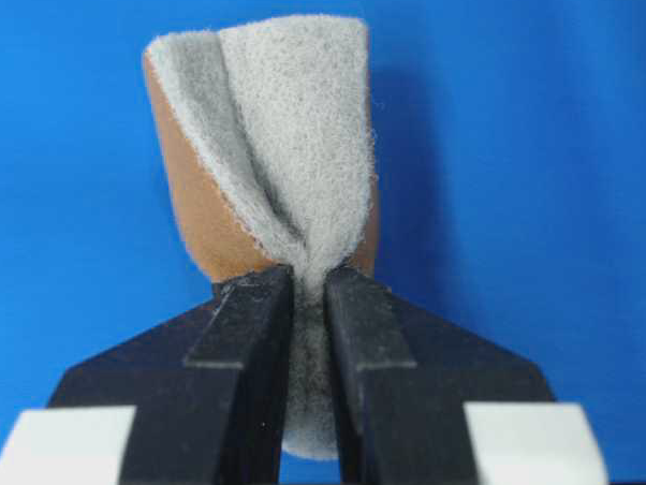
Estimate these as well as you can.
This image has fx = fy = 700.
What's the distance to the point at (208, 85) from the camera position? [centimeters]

about 15.8 cm

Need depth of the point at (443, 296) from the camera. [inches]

about 7.1 in

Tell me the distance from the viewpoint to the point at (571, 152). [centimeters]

about 18.8 cm

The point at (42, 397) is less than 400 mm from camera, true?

yes

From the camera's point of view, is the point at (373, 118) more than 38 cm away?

no

